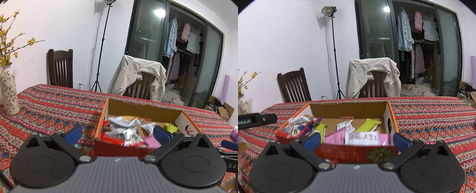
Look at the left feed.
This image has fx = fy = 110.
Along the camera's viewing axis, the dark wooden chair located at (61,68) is 84.1 cm out.
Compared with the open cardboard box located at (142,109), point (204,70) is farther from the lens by 148.3 cm.
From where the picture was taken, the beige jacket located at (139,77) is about 112.9 cm away.
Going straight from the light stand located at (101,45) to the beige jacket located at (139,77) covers 88.4 cm.
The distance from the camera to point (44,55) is 59.3 cm.
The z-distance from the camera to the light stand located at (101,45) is 156.4 cm.
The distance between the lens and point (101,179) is 4.2 cm.
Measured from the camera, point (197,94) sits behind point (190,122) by 191.8 cm.
